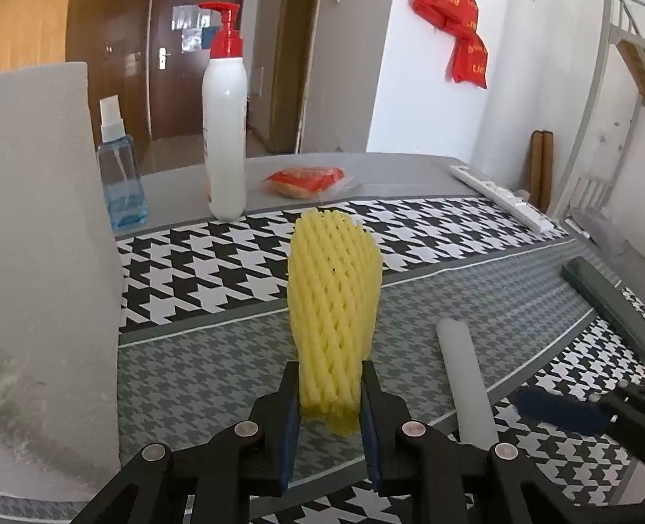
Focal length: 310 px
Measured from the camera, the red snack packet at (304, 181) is 12 inches away.
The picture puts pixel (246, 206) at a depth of 12 inches.
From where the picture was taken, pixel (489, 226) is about 13 inches away.
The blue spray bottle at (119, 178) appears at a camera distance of 9 inches.
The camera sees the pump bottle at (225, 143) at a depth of 9 inches.
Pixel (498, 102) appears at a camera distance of 56 inches.
